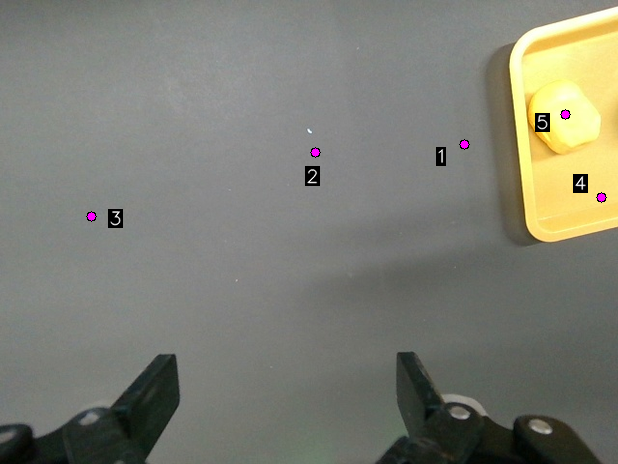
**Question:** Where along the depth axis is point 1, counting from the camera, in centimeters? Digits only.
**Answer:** 48.8

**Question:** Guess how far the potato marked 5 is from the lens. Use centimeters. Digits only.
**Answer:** 44.0

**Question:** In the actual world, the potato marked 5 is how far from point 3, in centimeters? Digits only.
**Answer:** 61.0

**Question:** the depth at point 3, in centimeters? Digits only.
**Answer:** 49.9

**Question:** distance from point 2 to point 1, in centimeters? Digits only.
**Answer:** 19.6

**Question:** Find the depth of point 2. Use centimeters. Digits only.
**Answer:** 48.6

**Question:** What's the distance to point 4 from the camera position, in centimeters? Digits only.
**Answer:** 50.6

